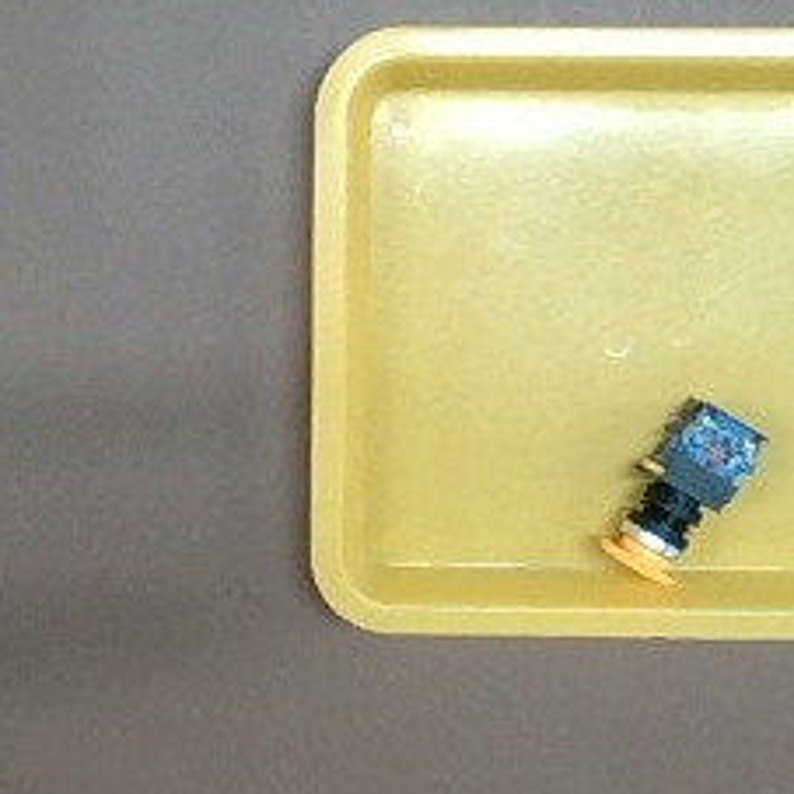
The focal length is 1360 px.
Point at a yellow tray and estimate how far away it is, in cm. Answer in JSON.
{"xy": [582, 229], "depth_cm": 59.8}
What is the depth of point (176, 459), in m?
0.628
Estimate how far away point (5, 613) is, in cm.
64.9
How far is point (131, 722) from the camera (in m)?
0.658
